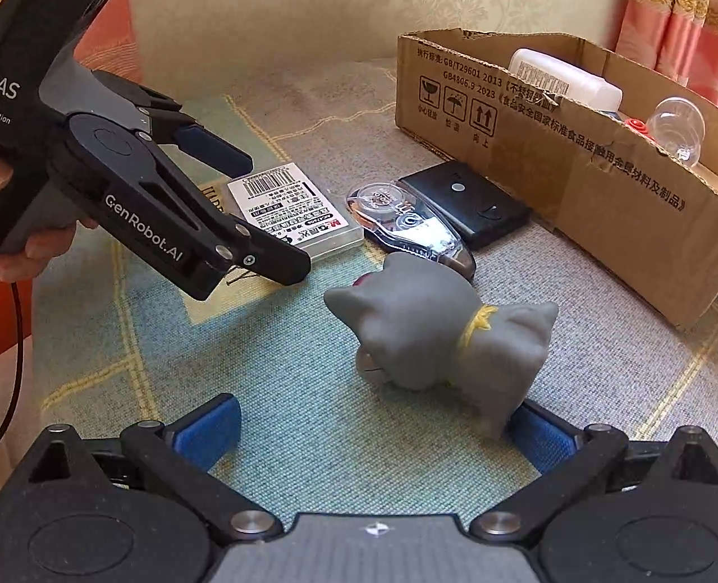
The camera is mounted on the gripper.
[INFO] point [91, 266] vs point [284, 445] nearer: Point [284, 445].
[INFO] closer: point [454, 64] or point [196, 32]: Point [454, 64].
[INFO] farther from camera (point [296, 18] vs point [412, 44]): Point [296, 18].
